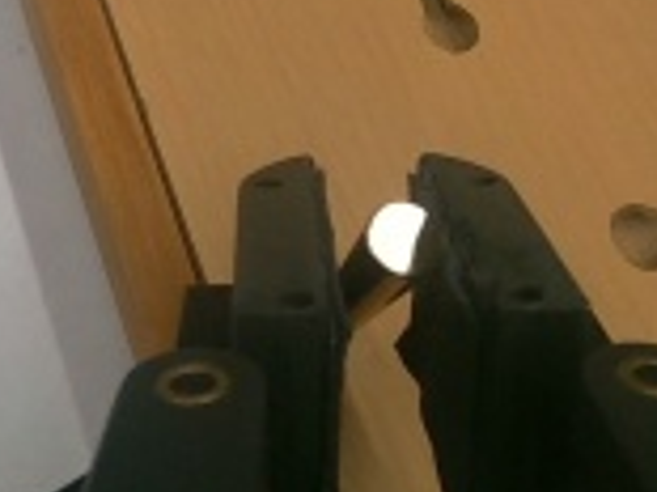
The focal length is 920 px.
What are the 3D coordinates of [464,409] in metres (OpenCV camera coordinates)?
(0.011, 0.013, 0.079)

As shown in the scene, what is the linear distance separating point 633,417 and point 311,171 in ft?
0.139

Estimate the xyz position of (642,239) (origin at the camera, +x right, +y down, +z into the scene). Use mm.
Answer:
(48, -1, 143)

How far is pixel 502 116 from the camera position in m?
0.143

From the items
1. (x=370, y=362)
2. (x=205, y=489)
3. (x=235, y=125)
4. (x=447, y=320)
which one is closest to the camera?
(x=205, y=489)

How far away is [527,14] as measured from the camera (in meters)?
0.149

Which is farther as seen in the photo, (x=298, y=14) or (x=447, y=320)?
(x=298, y=14)

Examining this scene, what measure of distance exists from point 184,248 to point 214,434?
5.0 centimetres

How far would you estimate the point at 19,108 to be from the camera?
0.147 m

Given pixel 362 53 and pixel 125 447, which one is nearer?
pixel 125 447

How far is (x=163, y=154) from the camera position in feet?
0.423

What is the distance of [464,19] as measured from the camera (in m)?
0.147

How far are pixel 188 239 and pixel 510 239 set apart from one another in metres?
0.046

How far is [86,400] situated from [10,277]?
22 mm

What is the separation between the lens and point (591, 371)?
0.071 metres

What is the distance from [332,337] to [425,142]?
67mm

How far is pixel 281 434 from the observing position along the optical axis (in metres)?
0.075

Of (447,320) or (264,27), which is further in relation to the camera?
(264,27)

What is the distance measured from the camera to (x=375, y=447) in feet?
0.339

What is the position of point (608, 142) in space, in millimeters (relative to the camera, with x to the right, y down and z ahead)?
(44, -17, 146)

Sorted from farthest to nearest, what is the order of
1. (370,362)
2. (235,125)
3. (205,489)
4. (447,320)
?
(235,125) → (370,362) → (447,320) → (205,489)

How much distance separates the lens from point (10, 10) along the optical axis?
0.152 m

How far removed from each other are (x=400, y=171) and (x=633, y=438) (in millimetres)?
70
